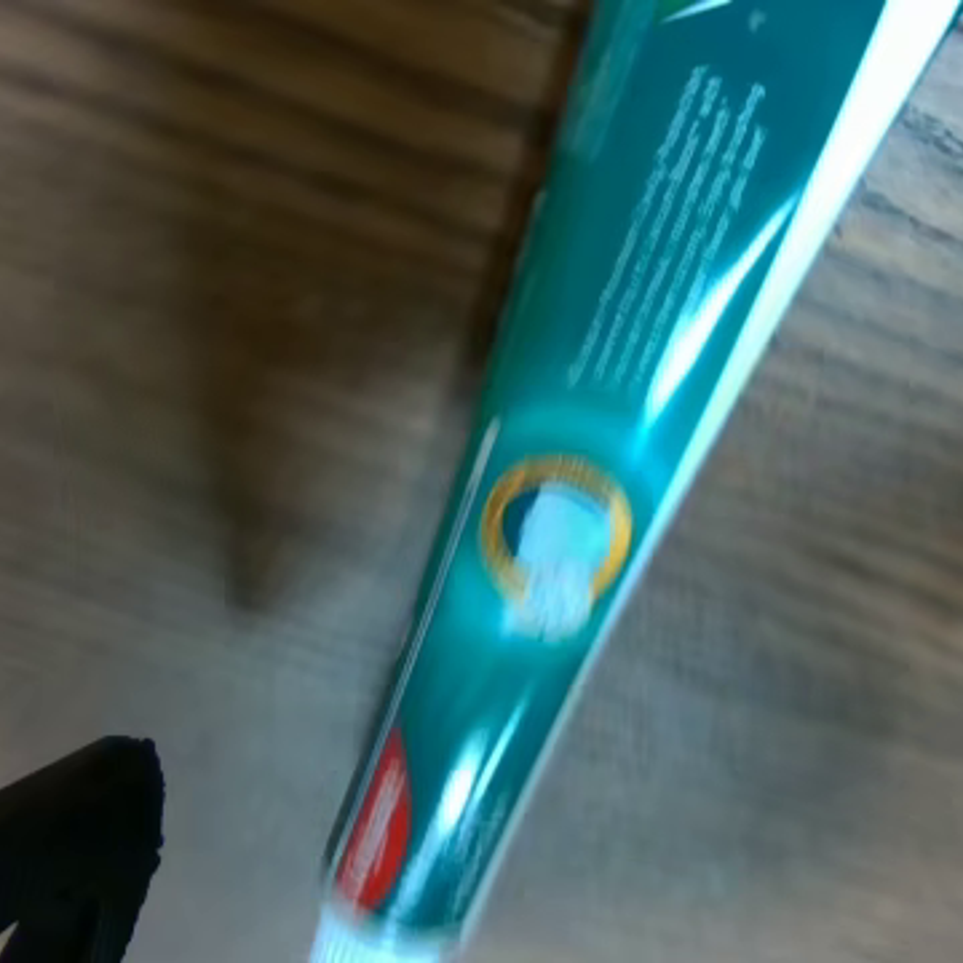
How much farther forward along the tool axis is the toothpaste tube than the fingertips in millimeters?
12

Determine if the toothpaste tube is positioned left of the end effector.
No.

